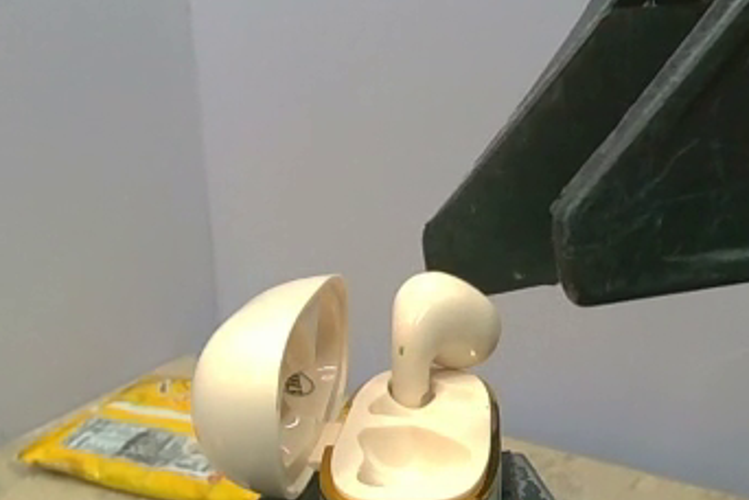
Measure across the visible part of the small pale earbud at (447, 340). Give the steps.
True size: about 1.7 cm
Opposite edges: (392, 338), (495, 342)
Size in the image = sqrt((495 - 392)^2 + (342 - 338)^2) = 103 px
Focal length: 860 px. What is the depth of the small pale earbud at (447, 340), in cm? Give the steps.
Distance from the camera = focal length * true size / size in the image = 860 * 1.7 / 103 = 14.2 cm
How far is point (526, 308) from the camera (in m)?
0.77
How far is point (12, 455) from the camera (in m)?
0.71
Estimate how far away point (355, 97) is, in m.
0.78
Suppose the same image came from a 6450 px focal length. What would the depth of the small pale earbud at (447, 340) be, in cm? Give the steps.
Distance from the camera = focal length * true size / size in the image = 6450 * 1.7 / 103 = 106.5 cm
